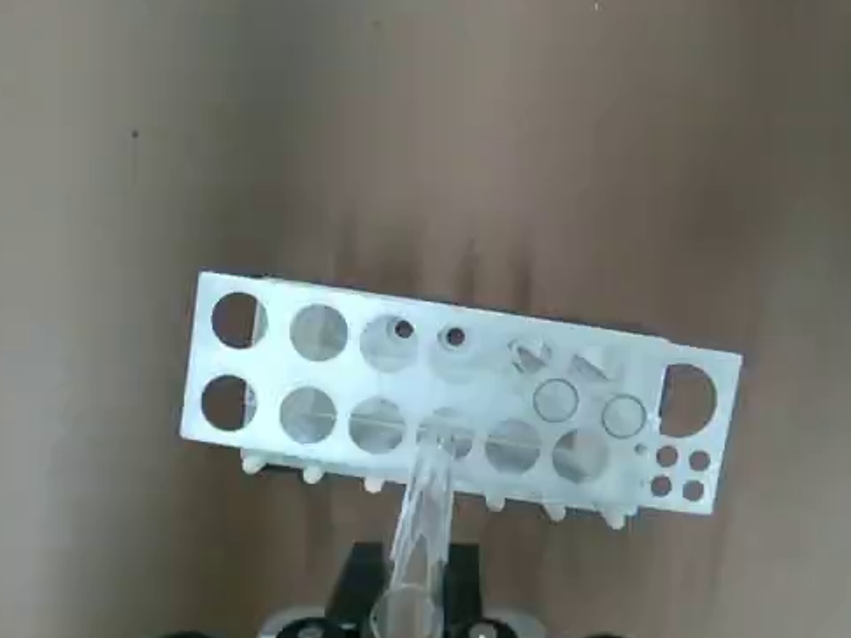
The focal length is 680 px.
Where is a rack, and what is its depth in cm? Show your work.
Position in the image: (290, 393)
Edge pixels: (188, 364), (725, 445)
Size in the image = sqrt((725 - 188)^2 + (445 - 364)^2) = 543 px
Real size: about 22.1 cm
Distance from the camera = focal length * real size / size in the image = 680 * 22.1 / 543 = 27.7 cm
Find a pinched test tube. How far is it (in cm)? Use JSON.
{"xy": [420, 528], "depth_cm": 16.3}
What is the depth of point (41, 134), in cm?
35.7
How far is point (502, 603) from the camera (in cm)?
38.5
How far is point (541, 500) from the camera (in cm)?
28.9
